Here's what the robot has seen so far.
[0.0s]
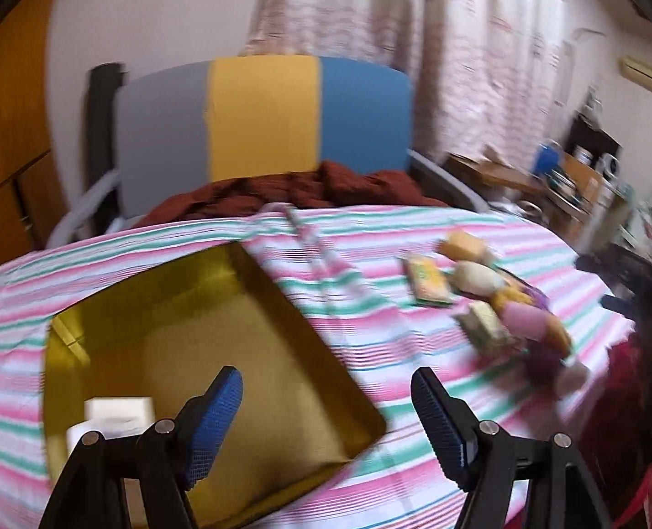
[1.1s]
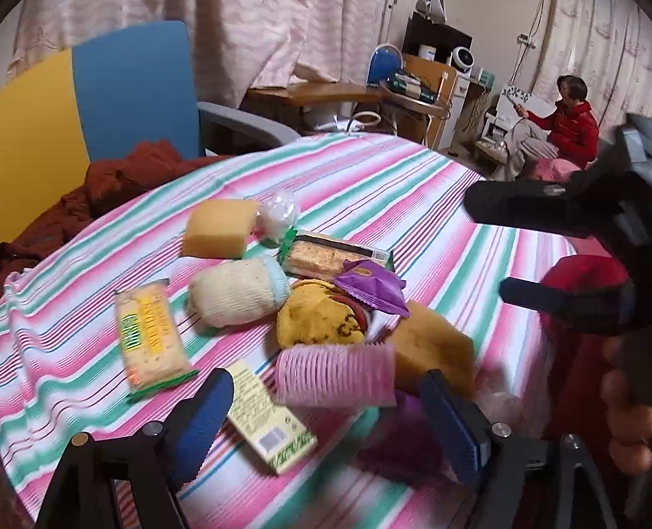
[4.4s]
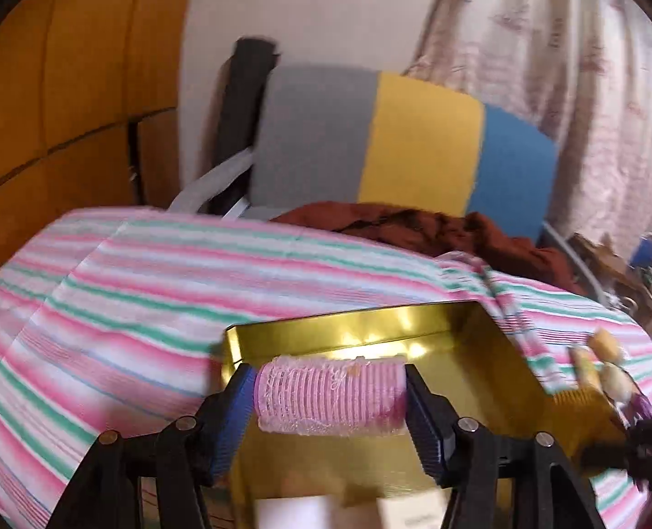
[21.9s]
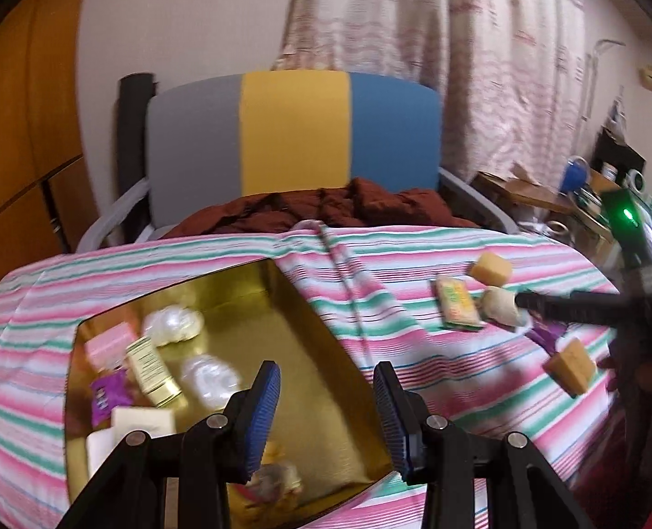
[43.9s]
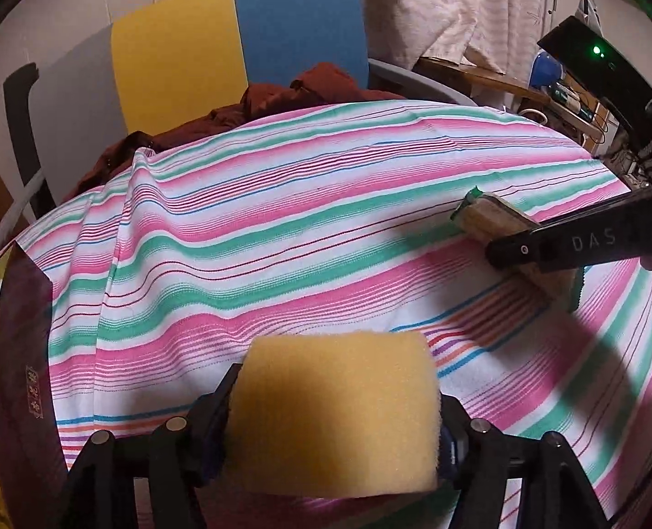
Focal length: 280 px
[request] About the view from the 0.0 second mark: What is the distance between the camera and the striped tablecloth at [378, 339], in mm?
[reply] The photo places the striped tablecloth at [378, 339] at a depth of 299 mm.
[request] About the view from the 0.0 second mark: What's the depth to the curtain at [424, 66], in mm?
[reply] The curtain at [424, 66] sits 905 mm from the camera.
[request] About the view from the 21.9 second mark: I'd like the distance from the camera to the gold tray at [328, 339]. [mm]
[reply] Along the camera's viewing axis, the gold tray at [328, 339] is 257 mm out.
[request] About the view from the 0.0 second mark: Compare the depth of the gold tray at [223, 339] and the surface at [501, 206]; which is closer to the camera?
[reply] Checking the gold tray at [223, 339] against the surface at [501, 206], the one with less depth is the gold tray at [223, 339].
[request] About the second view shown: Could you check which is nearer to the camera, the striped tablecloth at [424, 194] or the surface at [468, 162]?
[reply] Of the striped tablecloth at [424, 194] and the surface at [468, 162], the lower depth value goes to the striped tablecloth at [424, 194].
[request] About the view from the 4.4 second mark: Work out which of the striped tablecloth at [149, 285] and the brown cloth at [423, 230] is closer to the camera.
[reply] Checking the striped tablecloth at [149, 285] against the brown cloth at [423, 230], the one with less depth is the striped tablecloth.
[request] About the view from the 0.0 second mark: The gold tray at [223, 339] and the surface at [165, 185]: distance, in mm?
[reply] The 3D distance between the gold tray at [223, 339] and the surface at [165, 185] comes to 831 mm.
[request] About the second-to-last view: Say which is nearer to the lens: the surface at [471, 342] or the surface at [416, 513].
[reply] Looking at the surface at [471, 342] and the surface at [416, 513], the camera sits closer to the surface at [416, 513].
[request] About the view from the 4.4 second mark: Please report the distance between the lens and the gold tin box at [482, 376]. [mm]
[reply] The z-distance from the camera to the gold tin box at [482, 376] is 261 mm.
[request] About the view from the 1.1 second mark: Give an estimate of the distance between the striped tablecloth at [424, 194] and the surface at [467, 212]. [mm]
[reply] The segment joining the striped tablecloth at [424, 194] and the surface at [467, 212] has a length of 337 mm.
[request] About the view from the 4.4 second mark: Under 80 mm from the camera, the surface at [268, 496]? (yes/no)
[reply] No
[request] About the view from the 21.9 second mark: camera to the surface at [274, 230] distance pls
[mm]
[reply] The scene depth at the surface at [274, 230] is 684 mm.
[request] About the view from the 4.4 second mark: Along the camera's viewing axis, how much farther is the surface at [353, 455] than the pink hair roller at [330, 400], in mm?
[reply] The offset in depth of the surface at [353, 455] relative to the pink hair roller at [330, 400] is 82 mm.
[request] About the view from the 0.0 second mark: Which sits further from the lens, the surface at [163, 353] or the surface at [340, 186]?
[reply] As for the surface at [340, 186] and the surface at [163, 353], the farther away is the surface at [340, 186].
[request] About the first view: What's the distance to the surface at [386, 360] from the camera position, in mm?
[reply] The surface at [386, 360] has a depth from the camera of 278 mm.
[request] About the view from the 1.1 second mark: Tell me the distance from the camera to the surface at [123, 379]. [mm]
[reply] The estimated depth of the surface at [123, 379] from the camera is 163 mm.
